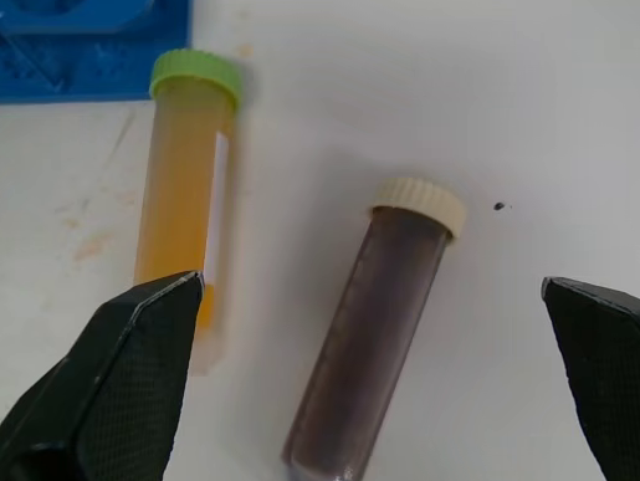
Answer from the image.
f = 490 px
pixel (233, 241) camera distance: 7.9 in
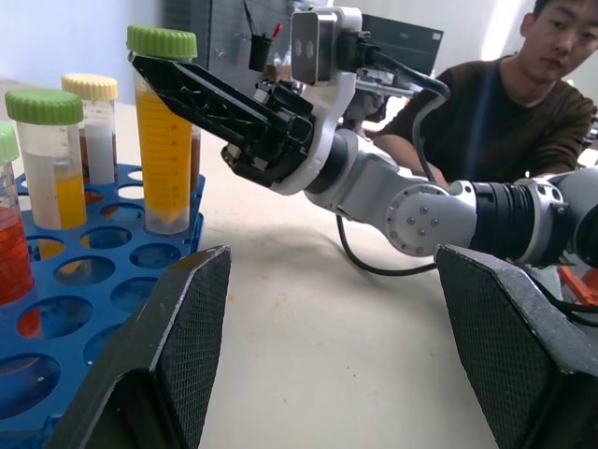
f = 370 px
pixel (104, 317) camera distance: 6.4 in
